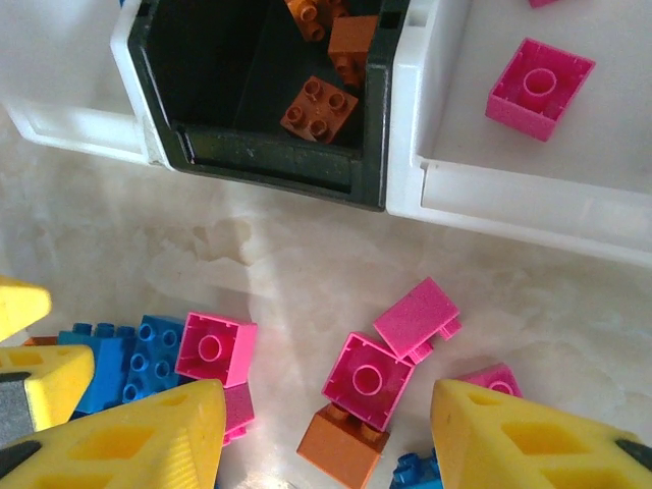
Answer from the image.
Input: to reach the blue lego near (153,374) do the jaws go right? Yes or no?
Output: no
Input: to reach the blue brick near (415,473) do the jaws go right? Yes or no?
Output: yes
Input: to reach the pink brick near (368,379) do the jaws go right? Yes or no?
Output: yes
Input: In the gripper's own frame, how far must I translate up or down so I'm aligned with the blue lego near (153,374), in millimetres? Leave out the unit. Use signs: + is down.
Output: 79
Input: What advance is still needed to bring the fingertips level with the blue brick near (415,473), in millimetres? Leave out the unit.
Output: 36
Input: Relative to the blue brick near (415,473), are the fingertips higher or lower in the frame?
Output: higher
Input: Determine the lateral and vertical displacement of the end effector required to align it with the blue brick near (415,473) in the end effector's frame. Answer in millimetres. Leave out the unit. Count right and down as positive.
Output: [35, 79]
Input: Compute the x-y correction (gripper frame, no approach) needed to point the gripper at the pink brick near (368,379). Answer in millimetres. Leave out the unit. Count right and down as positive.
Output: [18, 57]
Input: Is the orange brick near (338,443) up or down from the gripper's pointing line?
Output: down
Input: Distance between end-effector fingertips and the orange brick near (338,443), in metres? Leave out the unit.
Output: 0.09
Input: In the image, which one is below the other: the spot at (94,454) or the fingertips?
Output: the spot at (94,454)
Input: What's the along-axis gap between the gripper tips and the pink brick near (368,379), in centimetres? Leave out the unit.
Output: 7
